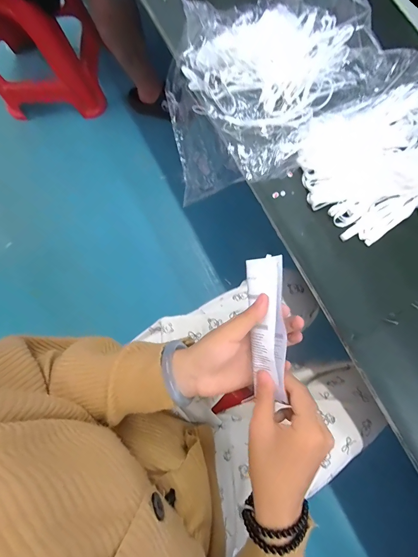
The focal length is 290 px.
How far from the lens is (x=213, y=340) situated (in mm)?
285

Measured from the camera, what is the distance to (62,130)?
1317mm

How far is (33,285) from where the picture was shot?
133.4 cm

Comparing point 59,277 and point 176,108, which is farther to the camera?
point 59,277

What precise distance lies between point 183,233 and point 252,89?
3.379 ft

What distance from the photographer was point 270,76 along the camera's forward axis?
0.39 meters

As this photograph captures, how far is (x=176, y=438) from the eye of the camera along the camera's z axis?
0.40m

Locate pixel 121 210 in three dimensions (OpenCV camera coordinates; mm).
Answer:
(-415, -322, 1443)

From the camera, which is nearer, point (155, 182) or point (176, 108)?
point (176, 108)

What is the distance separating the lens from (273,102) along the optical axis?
1.259 ft

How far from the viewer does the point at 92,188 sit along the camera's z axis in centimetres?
145.6

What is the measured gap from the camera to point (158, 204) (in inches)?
55.19

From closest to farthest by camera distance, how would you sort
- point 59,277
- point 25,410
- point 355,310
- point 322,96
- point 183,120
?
point 25,410, point 355,310, point 322,96, point 183,120, point 59,277

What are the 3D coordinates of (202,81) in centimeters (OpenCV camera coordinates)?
(-0.8, -26.1, 39.7)

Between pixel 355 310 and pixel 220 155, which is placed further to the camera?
pixel 220 155

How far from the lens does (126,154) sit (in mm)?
1380

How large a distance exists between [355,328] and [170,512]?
26.9cm

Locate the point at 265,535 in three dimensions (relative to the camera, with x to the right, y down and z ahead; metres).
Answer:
(0.048, 0.214, 0.240)

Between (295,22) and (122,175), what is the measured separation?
116.9cm

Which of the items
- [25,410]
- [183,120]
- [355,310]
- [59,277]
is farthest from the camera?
[59,277]

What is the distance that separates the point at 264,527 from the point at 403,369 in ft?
0.71

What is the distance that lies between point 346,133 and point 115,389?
0.40 metres

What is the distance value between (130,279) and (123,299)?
9.9 centimetres
